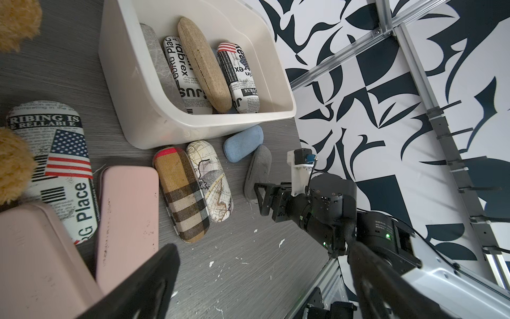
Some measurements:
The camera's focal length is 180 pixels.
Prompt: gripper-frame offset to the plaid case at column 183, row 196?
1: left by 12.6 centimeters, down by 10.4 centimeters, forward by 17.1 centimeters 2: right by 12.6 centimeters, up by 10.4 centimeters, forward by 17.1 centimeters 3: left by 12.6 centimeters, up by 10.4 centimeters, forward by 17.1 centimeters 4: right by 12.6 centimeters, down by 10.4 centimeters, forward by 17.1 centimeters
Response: 1

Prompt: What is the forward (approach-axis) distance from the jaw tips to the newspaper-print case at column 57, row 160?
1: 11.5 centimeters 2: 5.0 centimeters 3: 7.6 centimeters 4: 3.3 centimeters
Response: 1

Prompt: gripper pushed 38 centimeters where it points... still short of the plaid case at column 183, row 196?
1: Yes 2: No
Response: 2

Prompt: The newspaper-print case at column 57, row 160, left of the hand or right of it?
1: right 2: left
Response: 2

